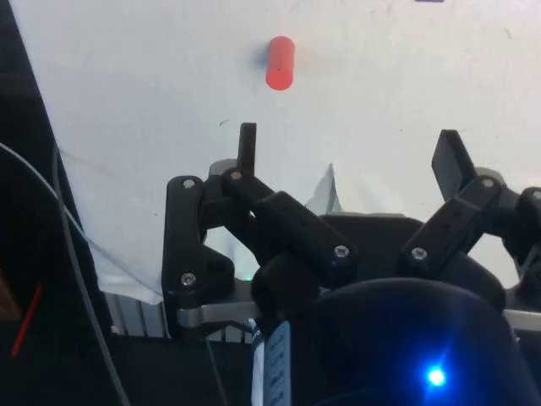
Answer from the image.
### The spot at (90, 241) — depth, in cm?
84.6

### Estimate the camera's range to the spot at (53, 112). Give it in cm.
65.3

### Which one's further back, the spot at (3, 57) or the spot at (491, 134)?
spot at (3, 57)

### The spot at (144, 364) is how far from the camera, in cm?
112.3

